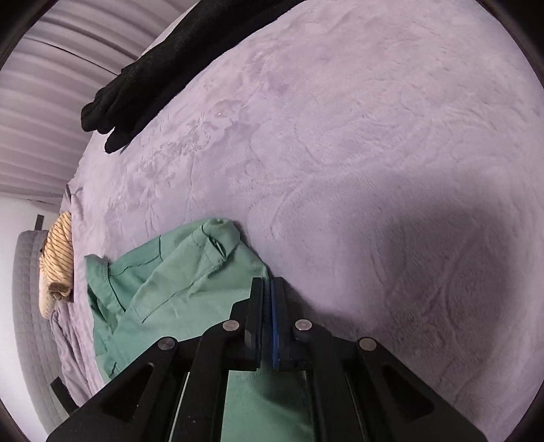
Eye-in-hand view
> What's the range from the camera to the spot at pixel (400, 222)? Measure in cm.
7.8 centimeters.
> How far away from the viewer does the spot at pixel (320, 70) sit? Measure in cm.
10.1 centimeters.
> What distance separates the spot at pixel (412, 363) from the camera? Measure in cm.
6.5 centimeters.
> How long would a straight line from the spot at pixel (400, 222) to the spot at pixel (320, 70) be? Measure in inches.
4.1 inches.
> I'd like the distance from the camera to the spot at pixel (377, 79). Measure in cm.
8.1 centimeters.
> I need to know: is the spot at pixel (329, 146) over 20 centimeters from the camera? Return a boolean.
False
